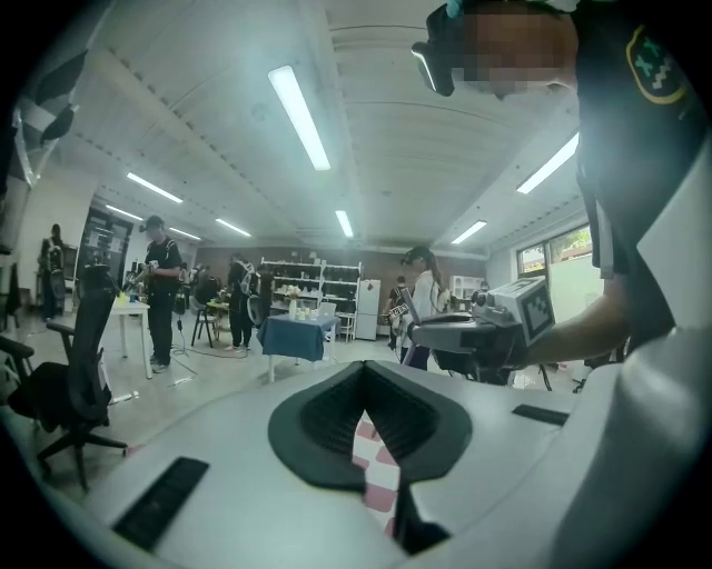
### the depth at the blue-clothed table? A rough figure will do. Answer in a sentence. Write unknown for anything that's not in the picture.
It's roughly 5 feet from the lens.

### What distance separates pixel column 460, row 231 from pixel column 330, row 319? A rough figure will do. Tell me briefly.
~12 feet

